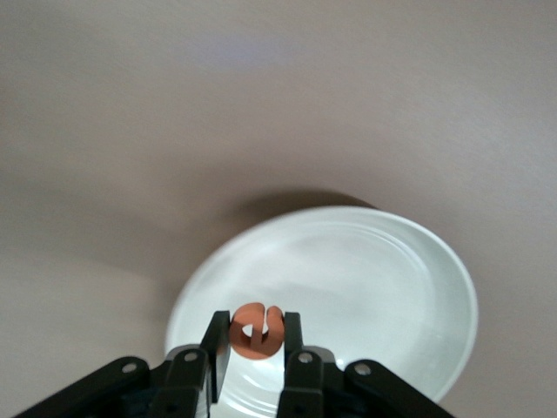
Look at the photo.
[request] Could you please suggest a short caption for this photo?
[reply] Gripper holding an orange ring over a plate
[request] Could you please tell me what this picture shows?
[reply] A black two-fingered gripper holds a small orange ring-shaped piece above a pale round plate on a plain light surface.
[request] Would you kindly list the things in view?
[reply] Black gripper, orange ring-shaped piece, pale plate, plain surface
[request] So which is further, the spot at (192, 95) or the spot at (490, 257)?
[reply] the spot at (490, 257)
[request] Find the depth of the spot at (444, 191).
[reply] 21.1 centimetres
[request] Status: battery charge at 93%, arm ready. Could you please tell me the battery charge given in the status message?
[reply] 93%
[request] the spot at (136, 401) further than 19 centimetres from cam
[reply] no
